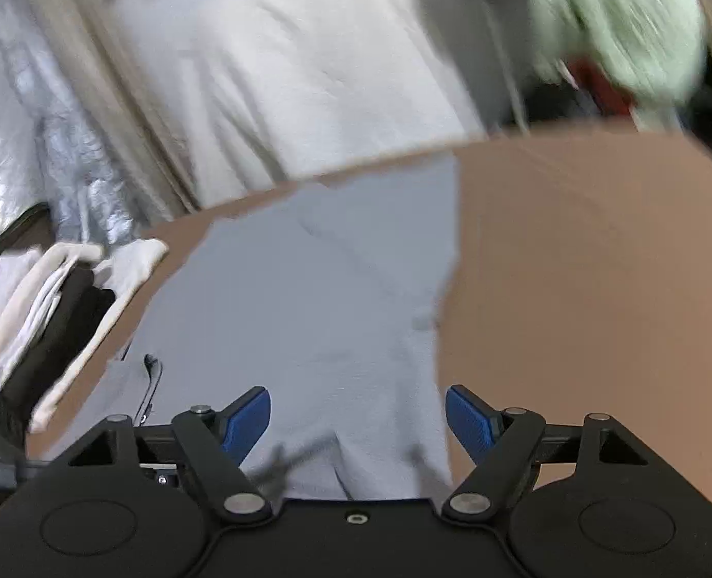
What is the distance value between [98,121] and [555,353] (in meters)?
1.625

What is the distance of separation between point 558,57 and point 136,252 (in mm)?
1152

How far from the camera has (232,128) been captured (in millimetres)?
1014

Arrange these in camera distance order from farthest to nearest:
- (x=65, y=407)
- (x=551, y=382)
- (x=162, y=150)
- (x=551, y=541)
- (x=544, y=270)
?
(x=162, y=150) → (x=65, y=407) → (x=544, y=270) → (x=551, y=382) → (x=551, y=541)

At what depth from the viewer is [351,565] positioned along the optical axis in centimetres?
4.3

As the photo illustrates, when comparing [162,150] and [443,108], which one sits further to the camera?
[162,150]

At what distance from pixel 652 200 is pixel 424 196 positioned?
0.292 meters

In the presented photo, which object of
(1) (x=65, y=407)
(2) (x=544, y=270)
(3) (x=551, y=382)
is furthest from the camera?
(1) (x=65, y=407)

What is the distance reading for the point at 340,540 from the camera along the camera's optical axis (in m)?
0.048

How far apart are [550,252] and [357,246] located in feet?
0.714

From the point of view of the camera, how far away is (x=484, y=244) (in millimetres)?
369

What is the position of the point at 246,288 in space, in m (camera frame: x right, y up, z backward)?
(-0.136, 0.001, -0.460)

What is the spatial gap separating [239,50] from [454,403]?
3.483ft

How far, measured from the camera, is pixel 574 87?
0.779 m

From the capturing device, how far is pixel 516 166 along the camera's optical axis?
0.469 m

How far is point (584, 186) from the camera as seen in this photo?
1.253 feet

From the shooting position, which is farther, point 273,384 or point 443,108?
point 443,108

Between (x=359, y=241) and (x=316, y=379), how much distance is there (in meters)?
0.200

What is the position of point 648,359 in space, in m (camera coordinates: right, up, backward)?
(0.204, -0.045, -0.204)

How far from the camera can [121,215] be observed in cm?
128.2

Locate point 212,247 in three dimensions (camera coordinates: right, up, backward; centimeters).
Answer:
(-24.3, 7.2, -61.3)

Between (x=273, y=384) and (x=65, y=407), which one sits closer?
(x=273, y=384)

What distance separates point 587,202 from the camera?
0.360 m
